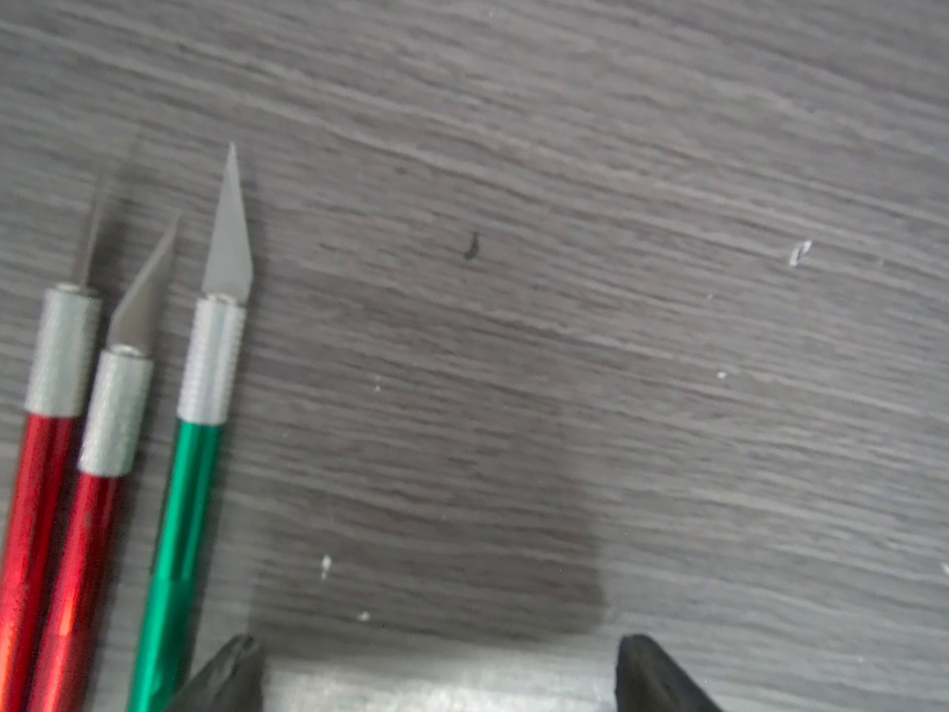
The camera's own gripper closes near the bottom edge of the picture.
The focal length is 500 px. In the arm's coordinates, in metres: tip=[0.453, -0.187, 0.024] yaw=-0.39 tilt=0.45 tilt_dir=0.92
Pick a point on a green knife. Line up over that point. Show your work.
Green knife: at (166, 634)
Going straight down, the gripper lands at: (428, 659)
Error right in the image ≈ -0.048 m
Error up in the image ≈ 0.008 m
Image right, in the arm's axes = (cos(yaw), sin(yaw)) = (cos(-0.39), sin(-0.39)) = (0.925, -0.380)
Image up, in the arm's axes = (-sin(yaw), cos(yaw)) = (0.380, 0.925)
Move = error right * image right + error up * image up = -0.048 * (0.925, -0.380) + 0.008 * (0.380, 0.925) = (-0.041, 0.026) m
Target = tip + move = (0.453, -0.187) + (-0.041, 0.026) = (0.412, -0.161) m
Length of the move = sqrt((-0.041)^2 + 0.026^2) = 0.049 m
Already lined up (within 0.02 m)? 0.049 >= 0.02, so no
